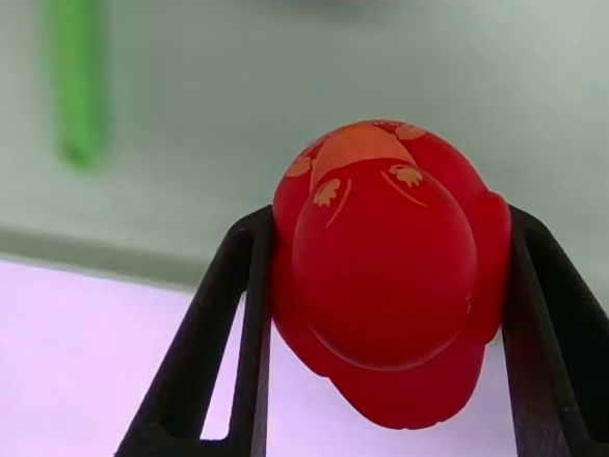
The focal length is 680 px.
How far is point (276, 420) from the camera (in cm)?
23.1
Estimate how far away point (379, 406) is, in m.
0.110
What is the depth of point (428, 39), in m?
0.187
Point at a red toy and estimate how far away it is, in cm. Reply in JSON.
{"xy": [392, 220], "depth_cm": 9.2}
